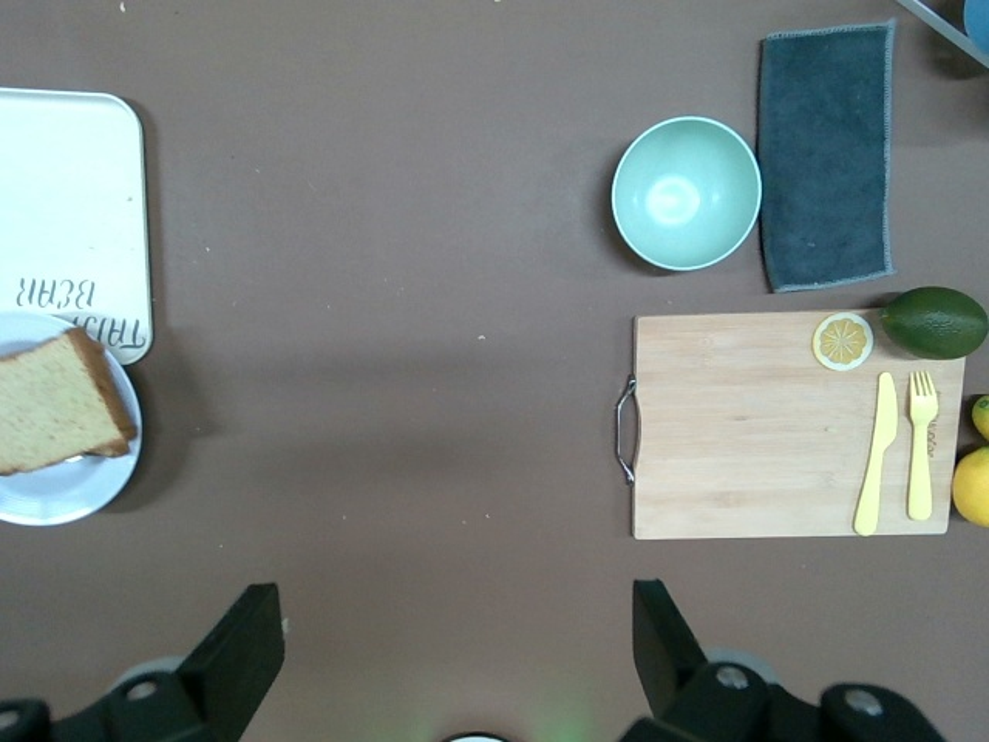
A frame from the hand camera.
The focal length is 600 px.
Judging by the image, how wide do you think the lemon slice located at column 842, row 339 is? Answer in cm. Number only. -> 5.8
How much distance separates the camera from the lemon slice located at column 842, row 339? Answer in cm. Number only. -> 59.1
